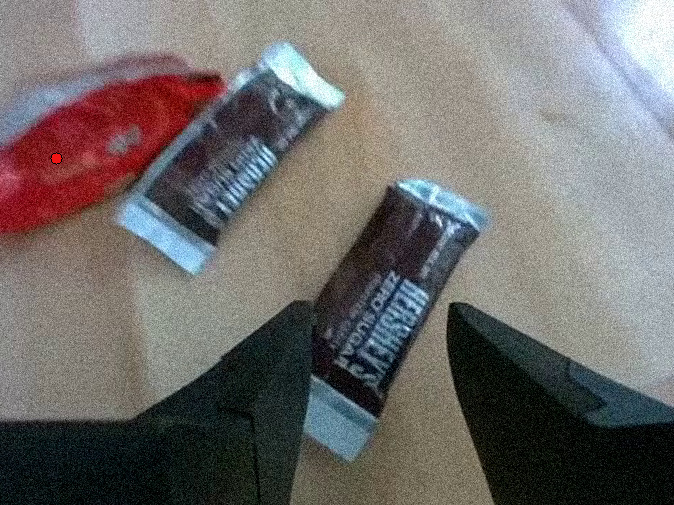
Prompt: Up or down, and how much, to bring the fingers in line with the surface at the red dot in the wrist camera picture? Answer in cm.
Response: You need 3.5 centimeters up.

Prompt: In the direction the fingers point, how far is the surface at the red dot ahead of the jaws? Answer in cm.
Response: 3.5 centimeters from the fingertips.

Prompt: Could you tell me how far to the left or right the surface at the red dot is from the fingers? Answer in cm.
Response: 9.4 centimeters left, more or less.

